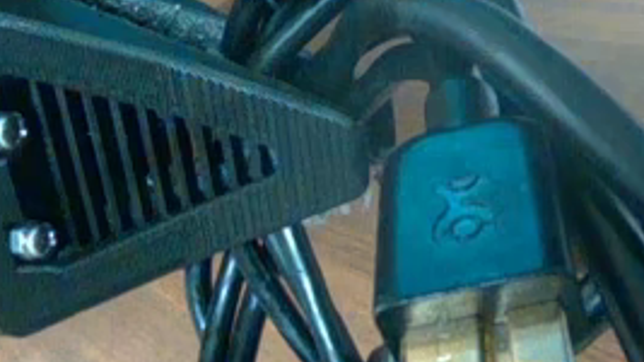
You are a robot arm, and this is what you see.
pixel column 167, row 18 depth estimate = 153 mm
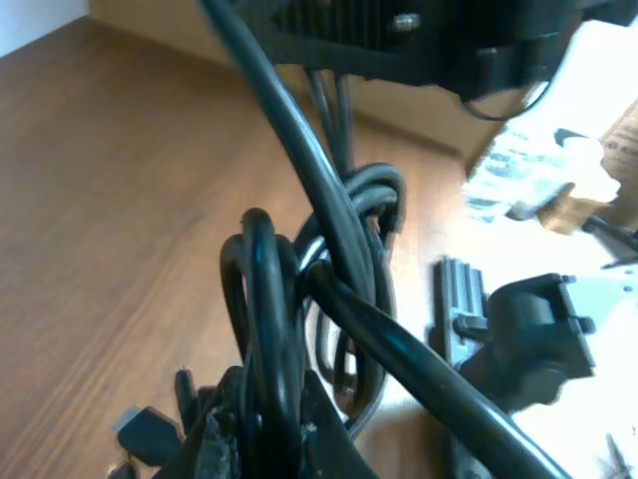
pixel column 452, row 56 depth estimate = 157 mm
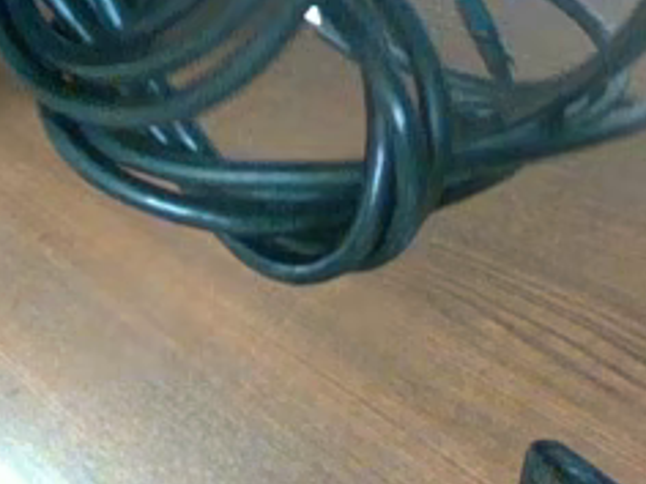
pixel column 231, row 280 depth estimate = 555 mm
